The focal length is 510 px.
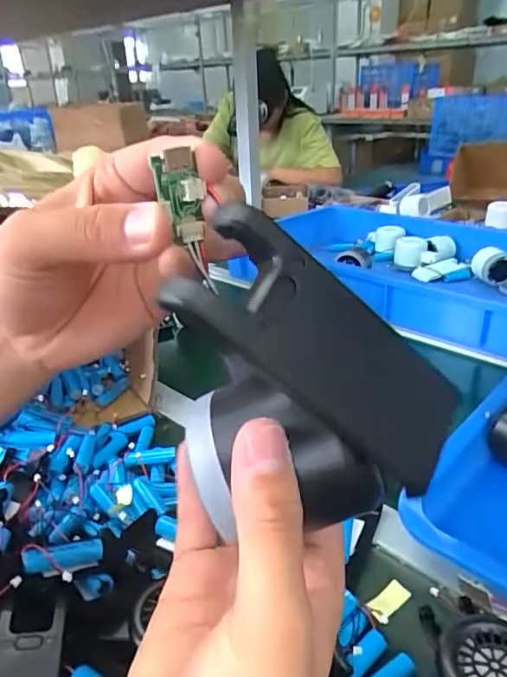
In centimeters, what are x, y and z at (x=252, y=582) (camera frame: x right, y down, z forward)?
(0.0, 6.5, 13.6)

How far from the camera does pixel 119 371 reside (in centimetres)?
61.5

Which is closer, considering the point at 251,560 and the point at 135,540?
the point at 251,560

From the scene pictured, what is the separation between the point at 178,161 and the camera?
0.509 feet

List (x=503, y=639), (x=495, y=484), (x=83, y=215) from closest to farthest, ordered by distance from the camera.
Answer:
(x=83, y=215) → (x=503, y=639) → (x=495, y=484)

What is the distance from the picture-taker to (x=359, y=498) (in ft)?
0.548

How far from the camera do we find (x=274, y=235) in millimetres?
141

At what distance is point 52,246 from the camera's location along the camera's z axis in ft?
0.539

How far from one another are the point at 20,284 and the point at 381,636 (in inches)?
12.44

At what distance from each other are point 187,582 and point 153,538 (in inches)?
7.59

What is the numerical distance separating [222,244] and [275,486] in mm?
78

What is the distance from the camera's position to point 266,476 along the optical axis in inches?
5.55

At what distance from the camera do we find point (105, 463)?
1.616 feet

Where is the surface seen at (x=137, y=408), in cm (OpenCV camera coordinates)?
(-13.4, 8.0, 58.4)

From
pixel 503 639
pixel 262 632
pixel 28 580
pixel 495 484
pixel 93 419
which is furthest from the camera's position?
pixel 93 419

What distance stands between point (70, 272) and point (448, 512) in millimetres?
380

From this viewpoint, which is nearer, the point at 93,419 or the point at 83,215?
the point at 83,215

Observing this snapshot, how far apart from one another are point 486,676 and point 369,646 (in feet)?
0.287

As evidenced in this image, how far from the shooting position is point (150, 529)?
0.376 metres

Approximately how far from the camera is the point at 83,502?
17.00 inches

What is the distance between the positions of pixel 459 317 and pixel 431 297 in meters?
0.046

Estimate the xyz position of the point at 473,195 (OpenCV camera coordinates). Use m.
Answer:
(0.937, -0.609, 2.159)

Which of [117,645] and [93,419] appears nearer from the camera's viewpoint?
[117,645]
